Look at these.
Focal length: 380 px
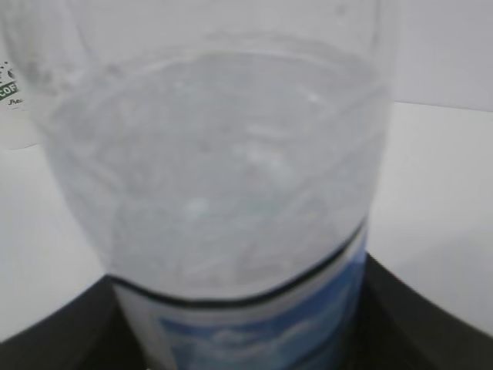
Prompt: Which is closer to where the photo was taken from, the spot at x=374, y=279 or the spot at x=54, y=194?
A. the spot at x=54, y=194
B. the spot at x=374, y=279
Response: B

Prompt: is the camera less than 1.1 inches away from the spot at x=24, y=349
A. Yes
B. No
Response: B

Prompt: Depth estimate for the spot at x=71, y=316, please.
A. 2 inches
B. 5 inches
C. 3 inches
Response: C

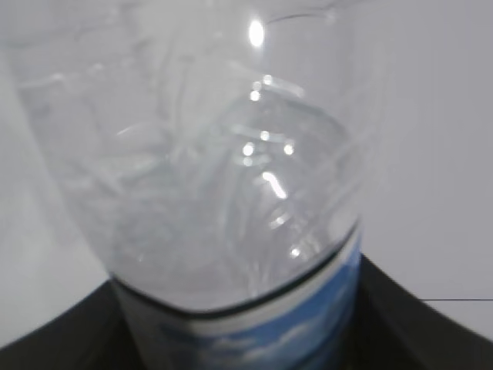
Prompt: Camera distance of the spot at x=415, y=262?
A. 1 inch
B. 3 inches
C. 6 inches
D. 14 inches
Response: D

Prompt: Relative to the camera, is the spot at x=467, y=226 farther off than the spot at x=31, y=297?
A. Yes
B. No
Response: A

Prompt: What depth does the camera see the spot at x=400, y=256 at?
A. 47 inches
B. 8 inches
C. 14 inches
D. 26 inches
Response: C

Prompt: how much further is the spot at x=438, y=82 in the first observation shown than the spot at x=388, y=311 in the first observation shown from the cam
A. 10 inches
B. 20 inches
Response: A

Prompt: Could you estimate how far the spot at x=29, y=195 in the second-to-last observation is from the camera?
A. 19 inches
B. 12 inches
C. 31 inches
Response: B

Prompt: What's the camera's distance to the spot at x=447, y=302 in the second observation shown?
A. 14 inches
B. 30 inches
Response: A

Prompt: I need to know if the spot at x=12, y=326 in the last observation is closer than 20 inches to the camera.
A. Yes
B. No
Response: A

